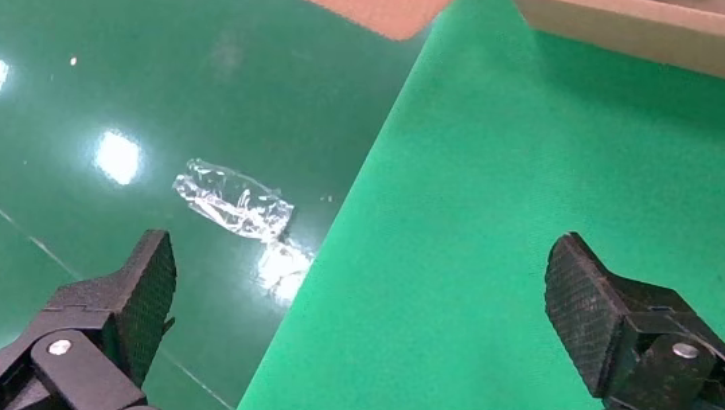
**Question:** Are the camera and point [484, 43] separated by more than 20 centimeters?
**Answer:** yes

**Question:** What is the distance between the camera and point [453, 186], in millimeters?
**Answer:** 288 millimeters

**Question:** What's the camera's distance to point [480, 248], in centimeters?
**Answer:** 28.1 centimeters

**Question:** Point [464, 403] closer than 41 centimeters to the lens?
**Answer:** yes

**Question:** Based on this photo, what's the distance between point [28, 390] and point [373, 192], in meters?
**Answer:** 0.222 meters

